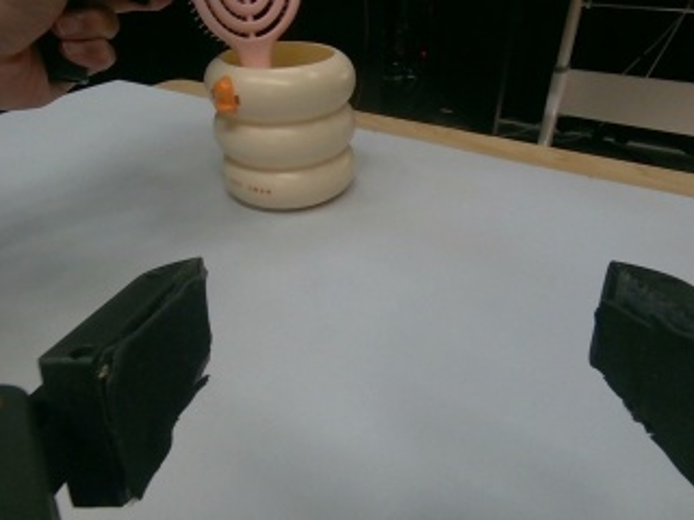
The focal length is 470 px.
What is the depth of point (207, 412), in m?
0.20
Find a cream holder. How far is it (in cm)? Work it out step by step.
Location: (285, 124)
Opposite edges: (216, 137), (351, 114)
Size in pixels = sqrt((351 - 216)**2 + (137 - 114)**2) = 137 px
Physical size ~ 9.3 cm
Distance from the camera = focal length * physical size / size in pixels = 470 * 9.3 / 137 = 31.9 cm
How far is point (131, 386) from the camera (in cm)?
6.8
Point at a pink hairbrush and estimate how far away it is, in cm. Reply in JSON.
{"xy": [246, 22], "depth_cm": 28.3}
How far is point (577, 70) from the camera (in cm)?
150.5
